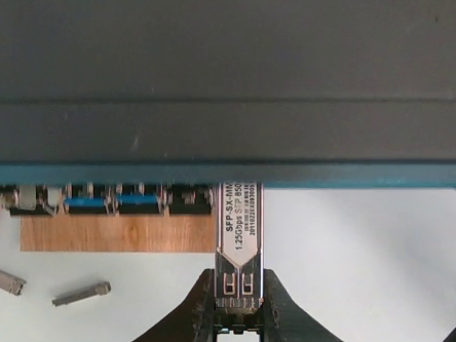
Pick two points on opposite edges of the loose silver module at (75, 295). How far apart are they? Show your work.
Actual size ≈ 6.0 cm
Opposite edges: (53, 301), (109, 286)
Apparent size = √((109 − 53)² + (301 − 286)²) = 58 px
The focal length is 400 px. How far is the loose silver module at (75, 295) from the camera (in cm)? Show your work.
Depth = focal length × actual size / apparent size = 400 × 6.0 / 58 = 41.4 cm
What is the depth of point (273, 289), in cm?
11.8
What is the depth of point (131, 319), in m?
0.41
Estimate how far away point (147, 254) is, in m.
0.41
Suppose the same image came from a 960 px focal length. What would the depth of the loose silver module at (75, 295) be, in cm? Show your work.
Depth = focal length × actual size / apparent size = 960 × 6.0 / 58 = 99.3 cm
